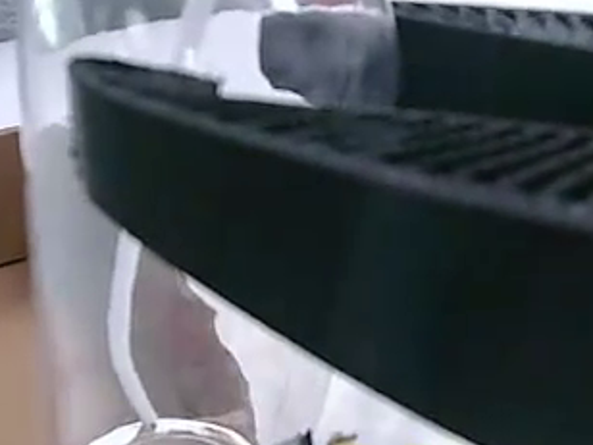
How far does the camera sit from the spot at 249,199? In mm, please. 75
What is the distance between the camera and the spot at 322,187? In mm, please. 69
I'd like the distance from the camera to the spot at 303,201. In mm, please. 71
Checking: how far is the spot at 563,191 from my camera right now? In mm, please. 63
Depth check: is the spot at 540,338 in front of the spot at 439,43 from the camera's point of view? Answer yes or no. yes
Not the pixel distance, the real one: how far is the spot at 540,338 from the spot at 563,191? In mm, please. 11
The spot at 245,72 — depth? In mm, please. 113
